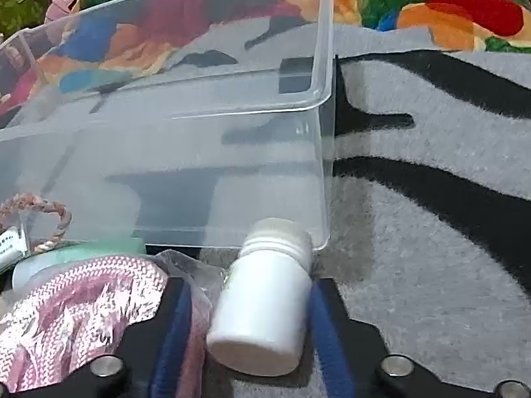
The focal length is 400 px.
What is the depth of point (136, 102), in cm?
28.2
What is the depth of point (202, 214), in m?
0.151
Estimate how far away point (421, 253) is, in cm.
14.1
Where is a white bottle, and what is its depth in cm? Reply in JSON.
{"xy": [256, 334], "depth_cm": 10.7}
